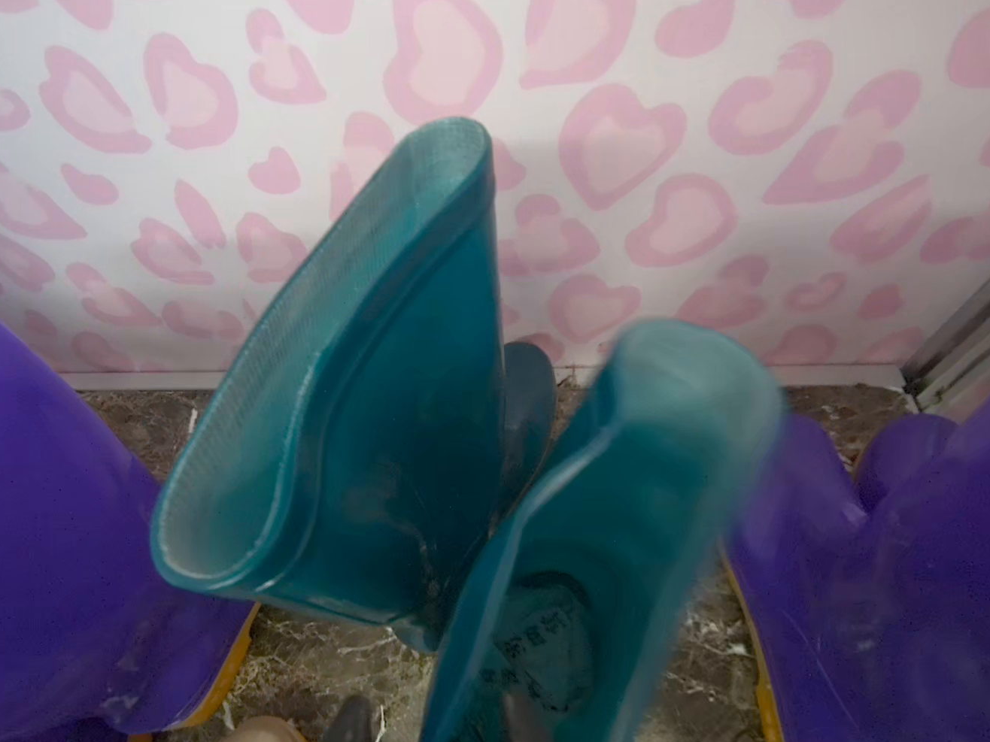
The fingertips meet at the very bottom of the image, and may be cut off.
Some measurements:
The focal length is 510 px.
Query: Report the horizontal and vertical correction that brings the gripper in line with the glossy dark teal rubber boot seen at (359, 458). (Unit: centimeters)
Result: 2.5 cm to the left, 0.6 cm up
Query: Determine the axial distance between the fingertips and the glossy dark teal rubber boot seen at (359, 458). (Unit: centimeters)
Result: 8.5 cm
